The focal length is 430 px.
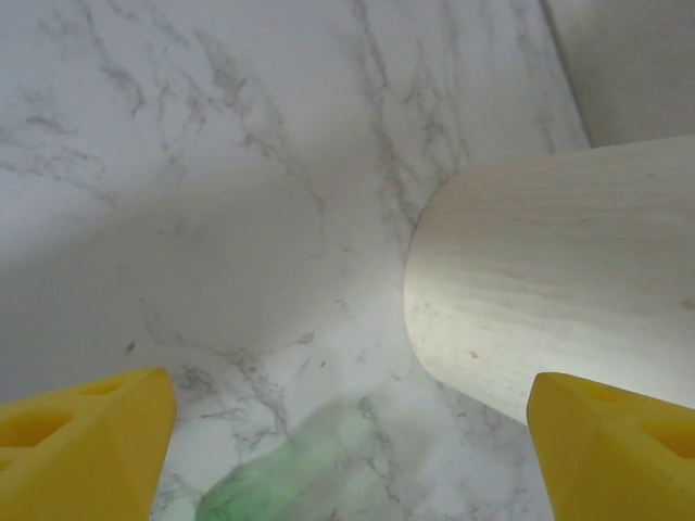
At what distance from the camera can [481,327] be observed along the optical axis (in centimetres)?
29.7

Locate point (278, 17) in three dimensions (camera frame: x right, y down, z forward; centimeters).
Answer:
(-4.2, -15.1, 26.4)

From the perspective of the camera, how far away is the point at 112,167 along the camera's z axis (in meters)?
0.216

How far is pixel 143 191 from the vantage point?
22.7cm

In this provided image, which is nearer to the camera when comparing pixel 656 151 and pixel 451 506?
pixel 656 151

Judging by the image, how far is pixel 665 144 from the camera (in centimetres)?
26.3

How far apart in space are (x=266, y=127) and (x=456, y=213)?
0.526ft

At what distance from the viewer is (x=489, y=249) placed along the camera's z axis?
296 mm

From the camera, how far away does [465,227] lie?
0.320 metres

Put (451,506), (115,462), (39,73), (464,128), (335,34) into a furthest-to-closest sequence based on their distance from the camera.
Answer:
(451,506) → (464,128) → (335,34) → (39,73) → (115,462)

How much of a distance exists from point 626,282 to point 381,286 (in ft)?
0.564

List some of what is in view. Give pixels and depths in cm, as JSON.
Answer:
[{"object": "pale green glow", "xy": [293, 478], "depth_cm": 31.1}, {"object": "bin wall", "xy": [565, 271], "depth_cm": 24.8}]

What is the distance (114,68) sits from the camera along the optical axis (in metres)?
0.212

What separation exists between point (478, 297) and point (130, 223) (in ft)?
0.733

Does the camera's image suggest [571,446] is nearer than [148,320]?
Yes

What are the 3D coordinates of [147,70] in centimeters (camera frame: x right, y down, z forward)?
(-10.4, -9.9, 22.1)

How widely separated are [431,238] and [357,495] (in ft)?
0.734

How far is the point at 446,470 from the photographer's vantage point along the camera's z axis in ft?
1.418
